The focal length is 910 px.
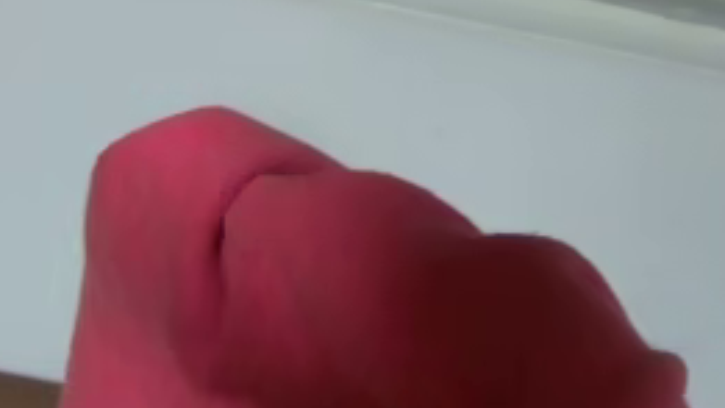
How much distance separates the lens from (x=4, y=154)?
21.75 inches

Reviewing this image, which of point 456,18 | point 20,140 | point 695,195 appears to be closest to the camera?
point 456,18

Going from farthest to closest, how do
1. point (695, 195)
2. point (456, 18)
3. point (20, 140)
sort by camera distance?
point (20, 140)
point (695, 195)
point (456, 18)

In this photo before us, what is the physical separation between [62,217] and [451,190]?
241 millimetres

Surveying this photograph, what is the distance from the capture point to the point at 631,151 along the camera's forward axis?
46.3 cm

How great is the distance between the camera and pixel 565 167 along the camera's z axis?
47.8 cm

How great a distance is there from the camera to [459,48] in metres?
0.446

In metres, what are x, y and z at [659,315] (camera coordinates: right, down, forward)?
(0.181, 0.068, 0.533)

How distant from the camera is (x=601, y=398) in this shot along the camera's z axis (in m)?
0.080

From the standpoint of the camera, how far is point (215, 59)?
47.9 cm

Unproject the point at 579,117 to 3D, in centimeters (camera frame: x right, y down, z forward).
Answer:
(11.3, -4.5, 45.6)

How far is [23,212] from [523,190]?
0.304m

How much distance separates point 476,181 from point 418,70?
7.5 centimetres

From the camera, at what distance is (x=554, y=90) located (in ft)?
1.474

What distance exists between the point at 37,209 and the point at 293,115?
18.5 centimetres

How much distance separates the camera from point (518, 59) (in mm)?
442

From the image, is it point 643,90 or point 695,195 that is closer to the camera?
point 643,90

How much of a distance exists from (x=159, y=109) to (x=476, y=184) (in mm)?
176

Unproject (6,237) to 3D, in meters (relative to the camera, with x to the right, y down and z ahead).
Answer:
(-0.217, 0.019, 0.599)

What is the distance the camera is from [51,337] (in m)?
0.656

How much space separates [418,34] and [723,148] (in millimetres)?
170
